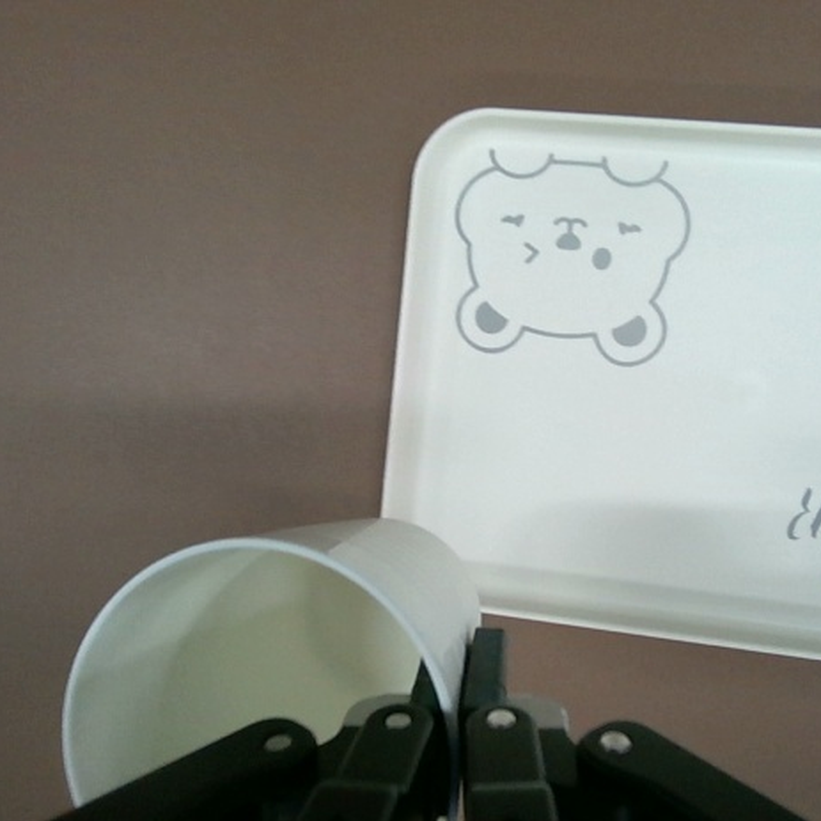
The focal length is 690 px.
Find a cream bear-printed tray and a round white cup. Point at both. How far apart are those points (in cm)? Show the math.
Cream bear-printed tray: pixel (734, 382), depth ≈ 30.0 cm
Round white cup: pixel (297, 625), depth ≈ 20.0 cm
Offset across the image ≈ 17.8 cm
Depth offset = 30.0 − 20.0 = 10.0 cm
Distance = √(offset across the image² + depth offset²) = √(17.8² + 10.0²) = 20.4 cm
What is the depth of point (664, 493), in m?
0.31
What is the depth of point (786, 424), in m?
0.30
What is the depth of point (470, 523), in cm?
31.6
